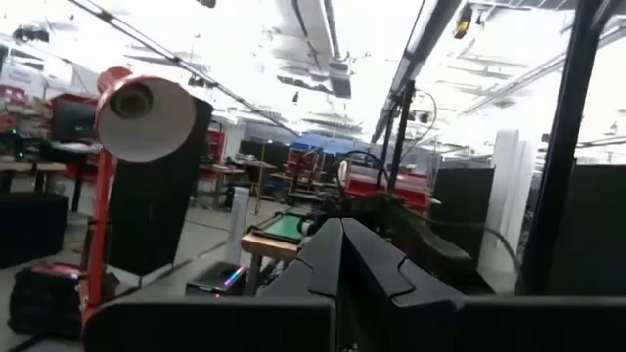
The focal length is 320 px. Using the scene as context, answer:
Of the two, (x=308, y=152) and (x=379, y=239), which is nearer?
(x=379, y=239)

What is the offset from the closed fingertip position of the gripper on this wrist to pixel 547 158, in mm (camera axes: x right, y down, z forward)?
(438, -57, 495)

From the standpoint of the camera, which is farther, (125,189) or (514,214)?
(514,214)

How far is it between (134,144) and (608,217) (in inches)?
114.74

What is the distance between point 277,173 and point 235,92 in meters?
1.68

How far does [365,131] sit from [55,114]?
4.26 m

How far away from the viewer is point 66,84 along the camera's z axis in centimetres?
465.0

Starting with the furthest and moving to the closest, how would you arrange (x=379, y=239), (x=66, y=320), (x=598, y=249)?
(x=598, y=249) > (x=66, y=320) > (x=379, y=239)

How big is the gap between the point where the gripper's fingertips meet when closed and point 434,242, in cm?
40.8

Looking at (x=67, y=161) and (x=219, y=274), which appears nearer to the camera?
(x=219, y=274)

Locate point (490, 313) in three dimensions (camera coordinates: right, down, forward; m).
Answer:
(0.020, 0.015, 0.036)

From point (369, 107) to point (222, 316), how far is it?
559.2cm

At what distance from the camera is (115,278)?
208.4 cm

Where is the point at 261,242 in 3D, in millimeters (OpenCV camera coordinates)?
(-293, 353, 1741)

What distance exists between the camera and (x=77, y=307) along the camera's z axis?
1.89m

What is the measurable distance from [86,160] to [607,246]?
5075 millimetres

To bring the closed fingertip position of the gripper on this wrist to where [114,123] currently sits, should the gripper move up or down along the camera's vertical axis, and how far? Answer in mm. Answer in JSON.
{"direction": "up", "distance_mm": 90}

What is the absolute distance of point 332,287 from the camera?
0.06m

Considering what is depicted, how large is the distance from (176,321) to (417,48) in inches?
105.28

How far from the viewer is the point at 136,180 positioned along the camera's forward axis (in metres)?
2.75

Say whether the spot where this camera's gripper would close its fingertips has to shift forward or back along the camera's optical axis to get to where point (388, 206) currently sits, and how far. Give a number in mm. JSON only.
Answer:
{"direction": "forward", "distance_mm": 482}

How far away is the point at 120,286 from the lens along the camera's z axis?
266.5cm

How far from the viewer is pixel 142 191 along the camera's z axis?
2.76 meters

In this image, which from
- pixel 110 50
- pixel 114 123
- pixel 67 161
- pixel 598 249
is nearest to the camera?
pixel 114 123

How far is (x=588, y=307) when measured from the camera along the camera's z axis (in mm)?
36

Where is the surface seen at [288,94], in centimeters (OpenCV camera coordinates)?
(-47.4, -148.5, 557.9)

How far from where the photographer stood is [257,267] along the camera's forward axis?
72.89 inches
